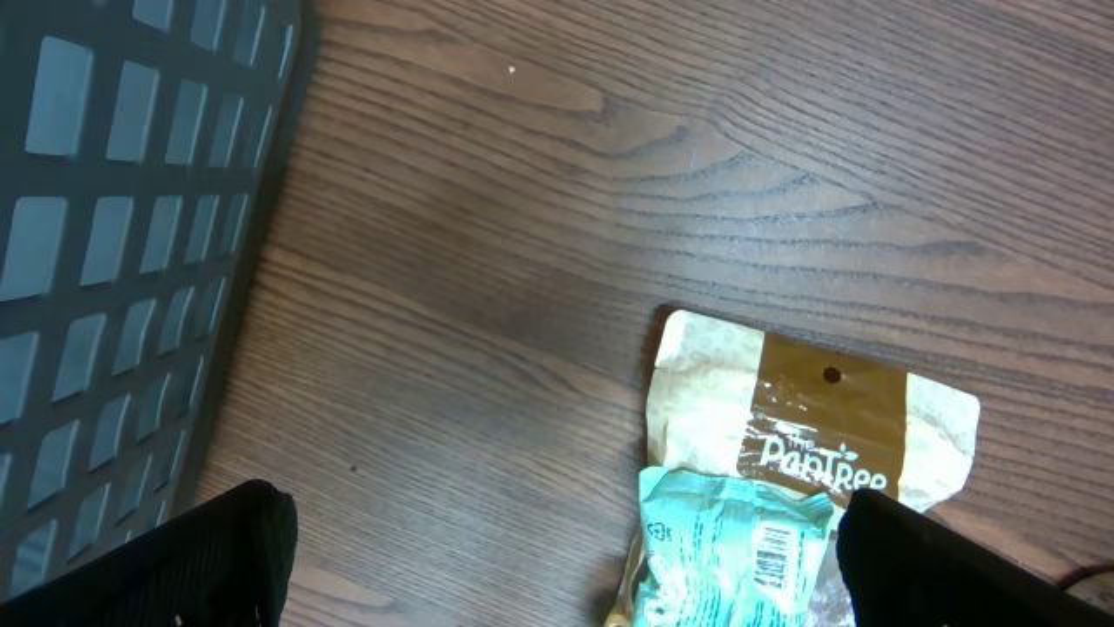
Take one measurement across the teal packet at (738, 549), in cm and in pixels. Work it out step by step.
Real size ≈ 7.4 cm
Endpoints: (647, 546), (824, 553)
Apparent size = √((824 - 647)² + (553 - 546)²) = 177 px
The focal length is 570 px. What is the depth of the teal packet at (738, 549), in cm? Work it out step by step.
Distance = focal length × real size / apparent size = 570 × 7.4 / 177 = 23.8 cm
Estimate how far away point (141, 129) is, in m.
0.156
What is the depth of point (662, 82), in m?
0.255
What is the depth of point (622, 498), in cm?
29.1
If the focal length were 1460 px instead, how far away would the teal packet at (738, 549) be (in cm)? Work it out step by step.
Distance = focal length × real size / apparent size = 1460 × 7.4 / 177 = 61.0 cm
